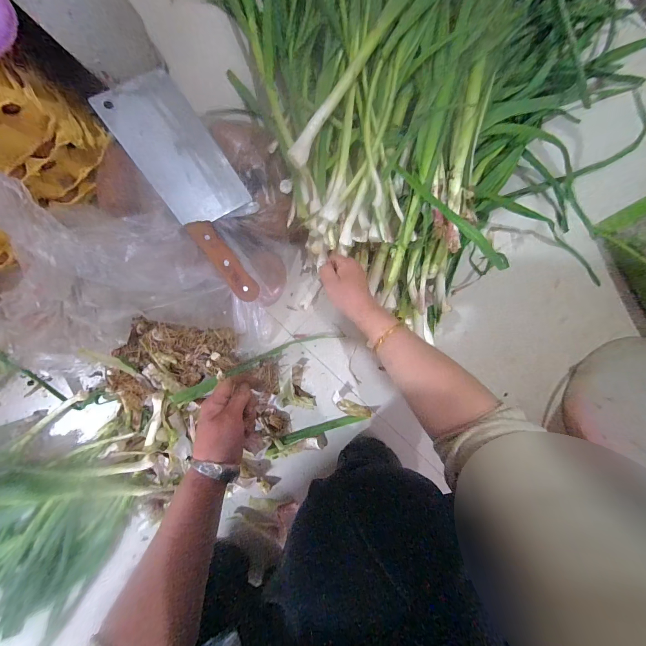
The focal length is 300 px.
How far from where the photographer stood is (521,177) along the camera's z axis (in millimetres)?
554

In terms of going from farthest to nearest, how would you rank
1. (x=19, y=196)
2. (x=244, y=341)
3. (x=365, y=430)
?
(x=365, y=430)
(x=244, y=341)
(x=19, y=196)

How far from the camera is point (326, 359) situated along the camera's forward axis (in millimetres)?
577

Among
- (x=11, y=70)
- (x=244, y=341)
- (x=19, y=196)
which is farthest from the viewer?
(x=244, y=341)

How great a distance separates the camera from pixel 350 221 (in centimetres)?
42.5

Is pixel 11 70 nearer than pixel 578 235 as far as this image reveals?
Yes

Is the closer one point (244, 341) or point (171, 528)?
point (171, 528)

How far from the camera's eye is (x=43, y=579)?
0.595 m

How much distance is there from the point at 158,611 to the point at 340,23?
0.671 metres

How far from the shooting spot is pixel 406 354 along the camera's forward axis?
1.170ft

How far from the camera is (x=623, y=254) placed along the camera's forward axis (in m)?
0.554

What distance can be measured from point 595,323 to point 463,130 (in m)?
0.491

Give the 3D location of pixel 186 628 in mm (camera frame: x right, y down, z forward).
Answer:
(-120, 267, 269)

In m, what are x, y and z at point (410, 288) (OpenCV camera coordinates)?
(0.132, -0.052, 0.459)

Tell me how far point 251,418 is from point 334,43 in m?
0.504

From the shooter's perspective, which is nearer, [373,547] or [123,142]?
[123,142]

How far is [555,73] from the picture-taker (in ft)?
1.451

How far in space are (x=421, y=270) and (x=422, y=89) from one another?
235 mm

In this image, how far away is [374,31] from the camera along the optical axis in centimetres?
36.8

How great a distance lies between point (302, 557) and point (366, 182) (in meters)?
0.505

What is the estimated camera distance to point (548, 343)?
2.010 ft

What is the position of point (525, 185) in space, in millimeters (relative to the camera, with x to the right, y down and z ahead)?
(369, -251, 553)

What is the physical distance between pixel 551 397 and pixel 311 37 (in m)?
0.739
